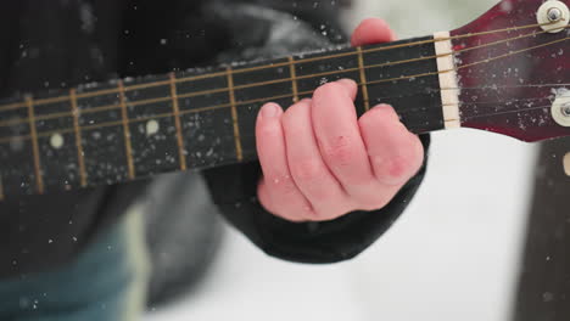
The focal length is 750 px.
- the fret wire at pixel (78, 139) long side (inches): 1.9
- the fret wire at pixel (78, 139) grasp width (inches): 0.1
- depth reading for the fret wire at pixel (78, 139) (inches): 14.5
